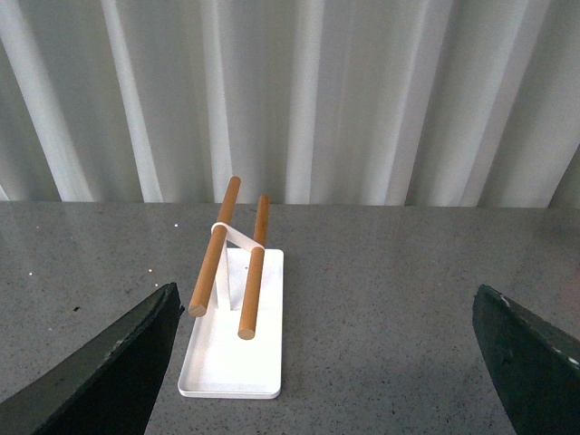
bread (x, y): Can't see any bread
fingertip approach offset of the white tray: 20.7 centimetres
